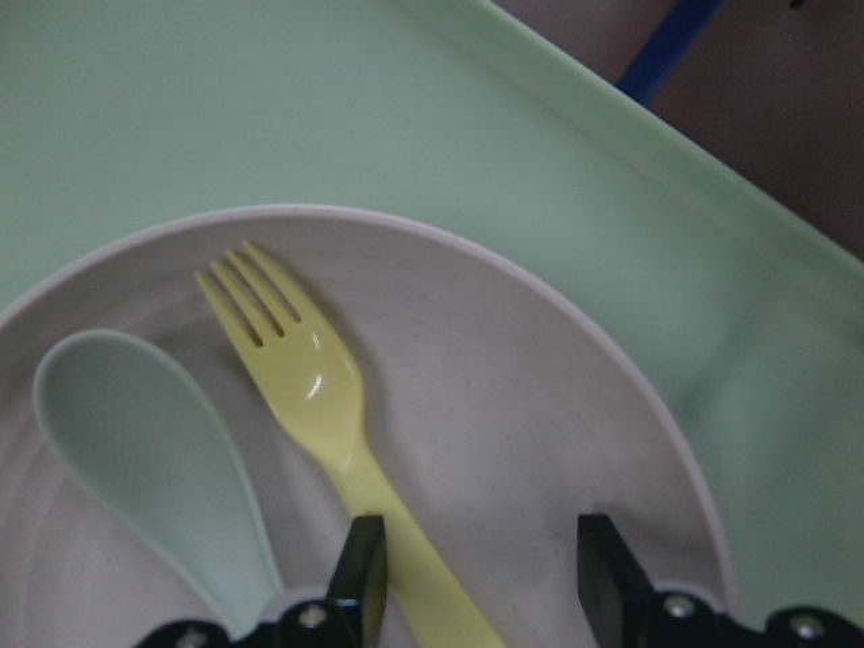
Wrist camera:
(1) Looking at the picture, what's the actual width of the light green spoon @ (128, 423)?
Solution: 3.6cm
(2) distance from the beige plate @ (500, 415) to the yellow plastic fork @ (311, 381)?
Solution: Around 4.8cm, point to point.
